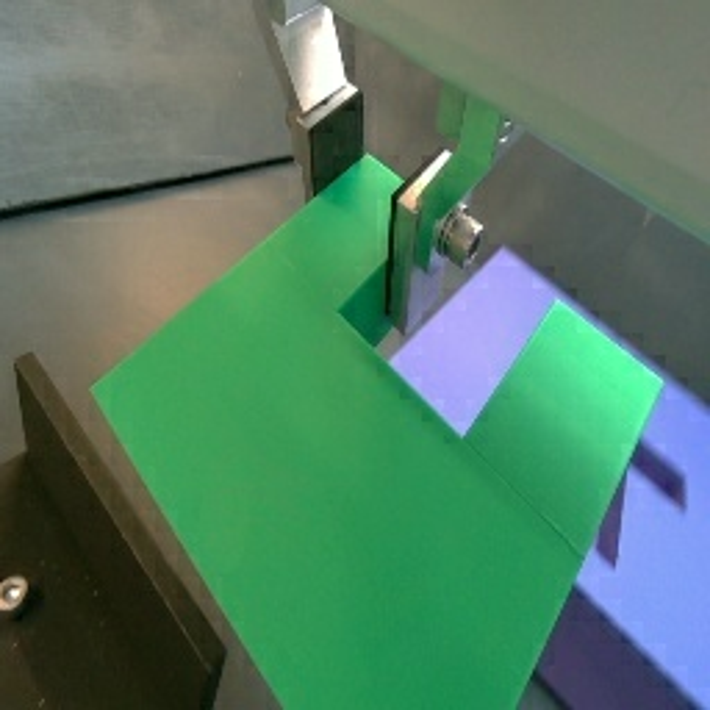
Q1. closer to camera: pixel x=386, y=597 or pixel x=325, y=287?
A1. pixel x=386, y=597

Q2. Pick the farther one: pixel x=287, y=250 or pixel x=206, y=90.
A2. pixel x=206, y=90

Q3. Pixel x=561, y=123 or pixel x=98, y=253, farther from camera?
A3. pixel x=98, y=253

Q4. Distance of pixel x=201, y=287 from the lens? No need to be exact.
A4. roughly 31 centimeters

Q5. Report the point-to-point distance between pixel x=325, y=287 and pixel x=206, y=90. No need to be exact.
A5. roughly 35 centimeters

Q6. distance pixel x=98, y=253 and pixel x=287, y=250
No need to be exact.
A6. roughly 23 centimeters

